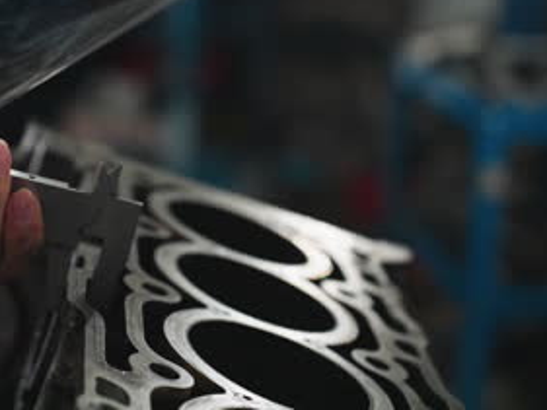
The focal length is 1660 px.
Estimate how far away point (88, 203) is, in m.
0.815
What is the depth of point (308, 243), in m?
0.934
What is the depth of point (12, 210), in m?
0.824
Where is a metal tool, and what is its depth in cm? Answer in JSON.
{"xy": [57, 214], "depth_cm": 82.7}
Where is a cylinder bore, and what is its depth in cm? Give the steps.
Pixel: (255, 294)
Opposite edges: (180, 261), (333, 327)
Apparent size = √((333 - 180)² + (327 - 261)²) = 167 px
True size ≈ 8.7 cm
Depth = focal length · true size / apparent size = 1660 · 8.7 / 167 = 86.5 cm
